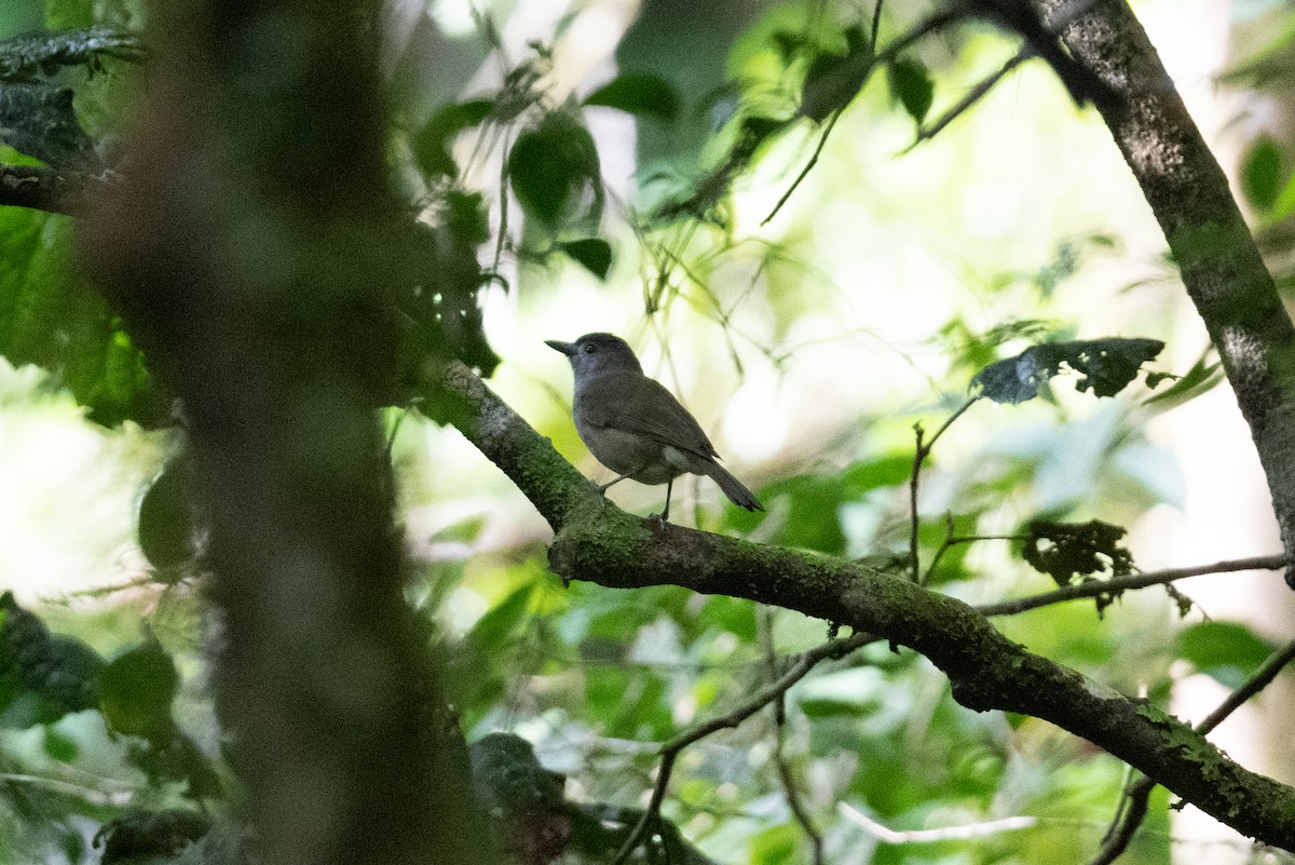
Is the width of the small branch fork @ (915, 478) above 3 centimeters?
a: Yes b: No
a
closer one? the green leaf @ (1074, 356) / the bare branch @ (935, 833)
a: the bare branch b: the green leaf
b
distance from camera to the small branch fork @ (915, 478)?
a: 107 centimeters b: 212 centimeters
a
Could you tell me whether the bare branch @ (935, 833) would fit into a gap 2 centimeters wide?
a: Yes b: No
a
